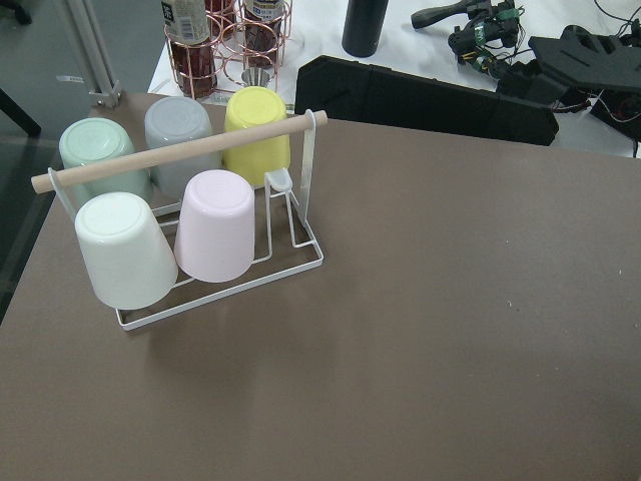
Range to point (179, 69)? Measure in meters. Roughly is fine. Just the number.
0.73
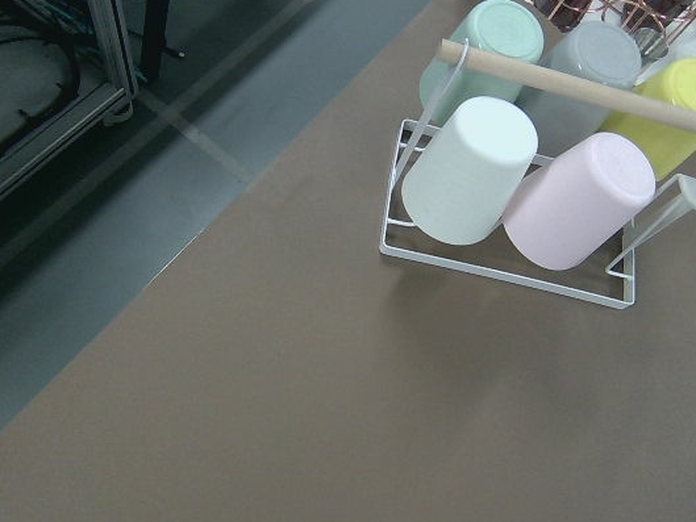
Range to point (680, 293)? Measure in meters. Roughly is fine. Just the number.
0.56
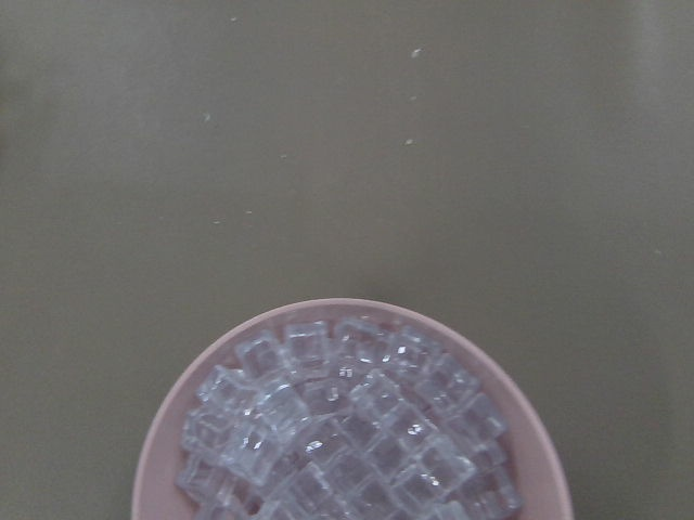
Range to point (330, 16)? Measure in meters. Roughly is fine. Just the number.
0.39
